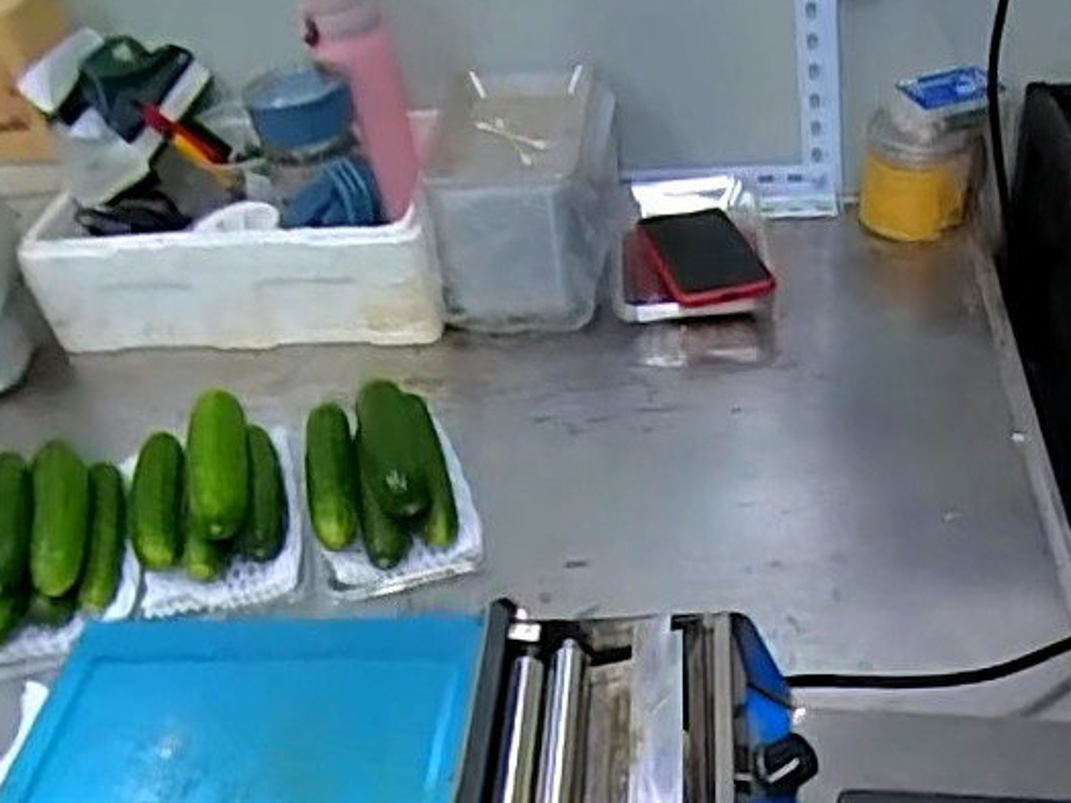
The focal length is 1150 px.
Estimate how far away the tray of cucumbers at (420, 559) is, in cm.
75.9
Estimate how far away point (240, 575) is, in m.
0.726
